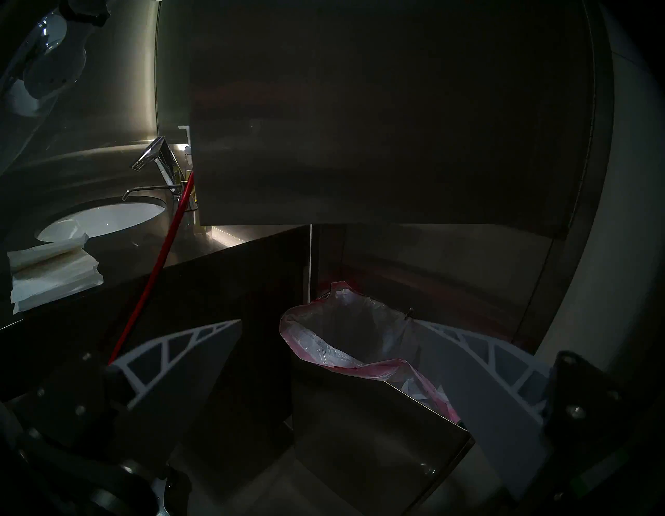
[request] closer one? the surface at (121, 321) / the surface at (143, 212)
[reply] surface at (121, 321)
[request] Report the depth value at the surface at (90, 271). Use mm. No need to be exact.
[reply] 267
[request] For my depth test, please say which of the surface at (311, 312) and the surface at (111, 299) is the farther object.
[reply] surface at (311, 312)
